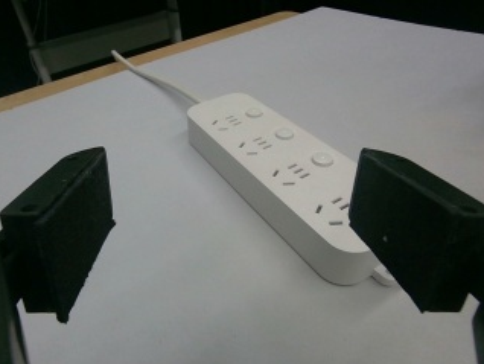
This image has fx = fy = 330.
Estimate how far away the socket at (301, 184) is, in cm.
25.0
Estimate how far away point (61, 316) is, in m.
0.077
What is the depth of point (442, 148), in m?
0.288
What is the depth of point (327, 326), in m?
0.177
